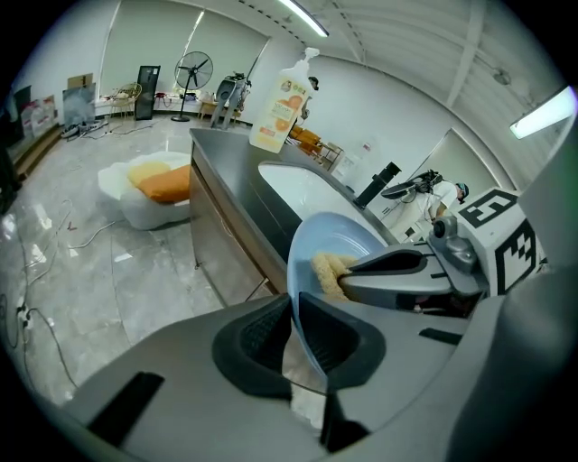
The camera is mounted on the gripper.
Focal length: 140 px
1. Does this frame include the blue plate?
Yes
